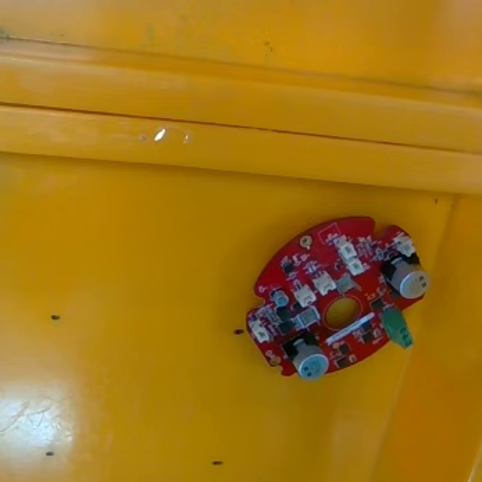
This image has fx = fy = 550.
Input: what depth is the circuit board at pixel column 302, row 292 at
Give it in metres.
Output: 0.265
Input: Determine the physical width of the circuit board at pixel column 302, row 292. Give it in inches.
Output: 3.4
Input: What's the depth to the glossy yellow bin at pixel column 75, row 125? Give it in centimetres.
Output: 18.1
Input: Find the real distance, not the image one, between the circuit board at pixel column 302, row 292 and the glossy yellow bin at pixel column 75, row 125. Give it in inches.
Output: 5.5
